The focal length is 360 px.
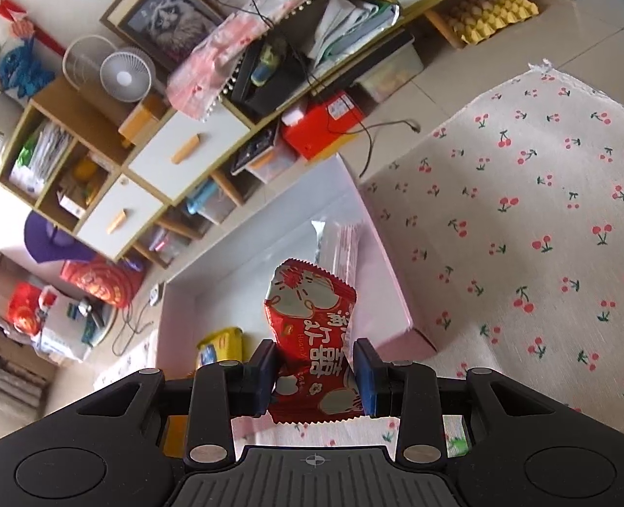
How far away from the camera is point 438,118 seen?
0.815 meters

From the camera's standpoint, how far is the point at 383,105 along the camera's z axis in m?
0.983

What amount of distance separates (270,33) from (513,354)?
95.0cm

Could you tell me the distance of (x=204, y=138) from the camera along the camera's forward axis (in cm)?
98.5

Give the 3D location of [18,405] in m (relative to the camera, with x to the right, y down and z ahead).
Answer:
(-1.940, 0.984, 1.659)

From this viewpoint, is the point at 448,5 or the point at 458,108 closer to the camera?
the point at 458,108

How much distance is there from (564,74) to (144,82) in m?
1.068

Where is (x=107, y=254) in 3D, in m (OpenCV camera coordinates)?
(-0.773, 0.000, 1.228)

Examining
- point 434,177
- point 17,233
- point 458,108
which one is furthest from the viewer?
point 17,233

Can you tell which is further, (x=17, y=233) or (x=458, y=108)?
(x=17, y=233)

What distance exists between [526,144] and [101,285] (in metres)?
1.582

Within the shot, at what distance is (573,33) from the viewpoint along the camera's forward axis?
644mm

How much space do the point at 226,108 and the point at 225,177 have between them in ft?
0.849

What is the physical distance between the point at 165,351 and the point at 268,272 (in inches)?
5.33

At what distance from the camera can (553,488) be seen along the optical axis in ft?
0.131

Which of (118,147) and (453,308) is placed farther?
(118,147)

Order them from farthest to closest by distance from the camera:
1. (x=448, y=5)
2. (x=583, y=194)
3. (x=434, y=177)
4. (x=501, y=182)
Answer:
1. (x=448, y=5)
2. (x=434, y=177)
3. (x=501, y=182)
4. (x=583, y=194)

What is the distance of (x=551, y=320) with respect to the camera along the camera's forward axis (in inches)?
6.90

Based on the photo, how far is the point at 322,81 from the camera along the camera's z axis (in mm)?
906

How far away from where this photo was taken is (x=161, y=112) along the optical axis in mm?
948

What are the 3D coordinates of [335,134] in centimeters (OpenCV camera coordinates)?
(6.7, -34.8, 102.5)

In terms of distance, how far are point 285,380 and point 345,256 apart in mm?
168

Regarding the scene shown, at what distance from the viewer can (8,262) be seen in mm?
1505
